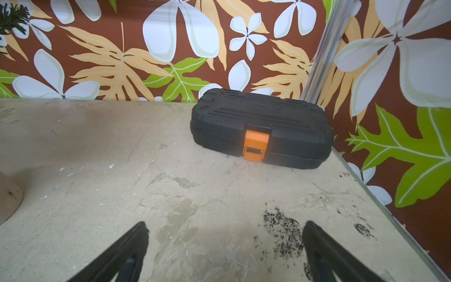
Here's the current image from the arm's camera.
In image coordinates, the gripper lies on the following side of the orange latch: left.
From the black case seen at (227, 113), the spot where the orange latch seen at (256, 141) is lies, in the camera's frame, 4.4 centimeters right, 4.6 centimeters down and 2.6 centimeters back.
